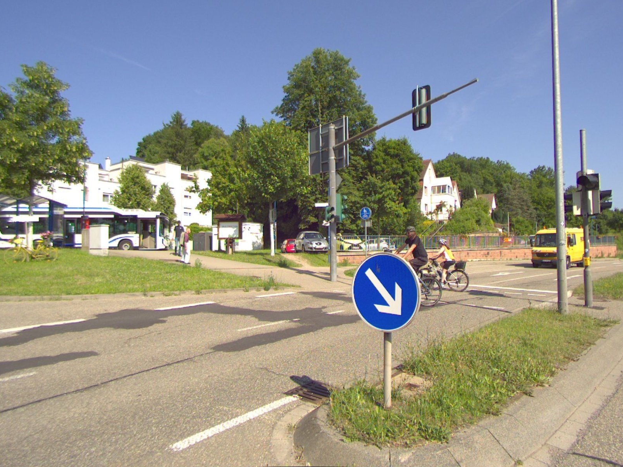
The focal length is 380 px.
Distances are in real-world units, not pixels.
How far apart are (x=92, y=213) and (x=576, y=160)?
26426 millimetres

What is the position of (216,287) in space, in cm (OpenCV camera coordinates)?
(-289, 159, 1159)

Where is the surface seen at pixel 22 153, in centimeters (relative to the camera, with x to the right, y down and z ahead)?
(-1216, -324, 1598)

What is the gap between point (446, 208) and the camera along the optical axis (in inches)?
1823

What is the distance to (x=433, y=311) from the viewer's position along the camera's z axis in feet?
27.8

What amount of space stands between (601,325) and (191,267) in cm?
1346

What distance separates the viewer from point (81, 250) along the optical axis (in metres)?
18.8

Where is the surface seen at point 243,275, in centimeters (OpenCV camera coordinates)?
(-251, 150, 1416)

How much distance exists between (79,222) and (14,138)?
6892 mm

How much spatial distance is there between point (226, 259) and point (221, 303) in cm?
1119

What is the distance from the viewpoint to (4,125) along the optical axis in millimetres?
15185

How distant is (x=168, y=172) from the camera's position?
59.3 m

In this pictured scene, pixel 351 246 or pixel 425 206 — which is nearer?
pixel 351 246

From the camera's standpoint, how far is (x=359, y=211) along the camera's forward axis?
19587 millimetres

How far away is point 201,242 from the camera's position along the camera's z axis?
53483 millimetres

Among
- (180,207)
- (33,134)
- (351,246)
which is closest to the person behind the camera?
(33,134)

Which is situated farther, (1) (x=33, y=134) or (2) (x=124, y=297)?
(1) (x=33, y=134)

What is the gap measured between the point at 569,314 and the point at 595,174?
414 cm

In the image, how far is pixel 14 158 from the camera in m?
15.5

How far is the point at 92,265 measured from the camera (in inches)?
565

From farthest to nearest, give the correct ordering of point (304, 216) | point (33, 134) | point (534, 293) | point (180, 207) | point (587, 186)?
point (180, 207)
point (304, 216)
point (33, 134)
point (534, 293)
point (587, 186)

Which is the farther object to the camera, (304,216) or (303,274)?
(304,216)

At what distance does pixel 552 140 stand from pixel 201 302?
8.40 meters
